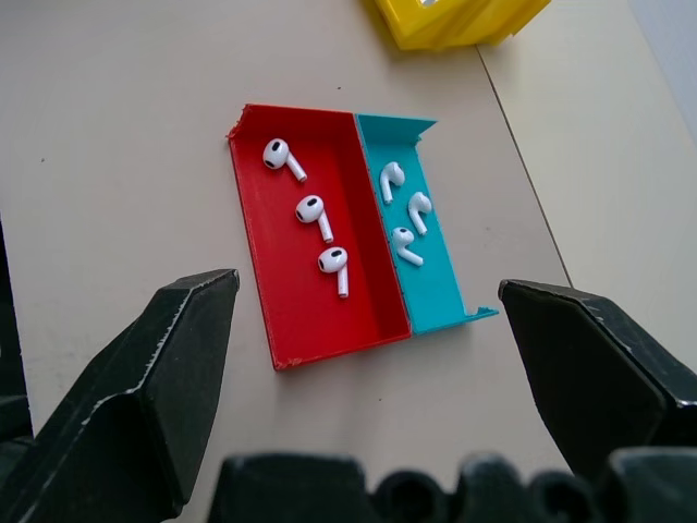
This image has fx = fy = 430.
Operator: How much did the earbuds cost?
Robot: The photo doesn't show what the earbuds cost, so I can't tell.
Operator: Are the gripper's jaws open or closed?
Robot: Open, spread apart
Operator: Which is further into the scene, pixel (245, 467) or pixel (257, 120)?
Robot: Pixel (257, 120) lies farther out.
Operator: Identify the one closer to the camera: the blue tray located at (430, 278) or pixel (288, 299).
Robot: The nearer one is pixel (288, 299).
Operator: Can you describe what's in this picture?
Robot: White wireless earbuds lie in a red and teal tray on a pale surface, with a yellow object at the top and black gripper jaws in the foreground.
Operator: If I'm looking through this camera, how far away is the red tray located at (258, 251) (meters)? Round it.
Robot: Maybe 0.24 m.
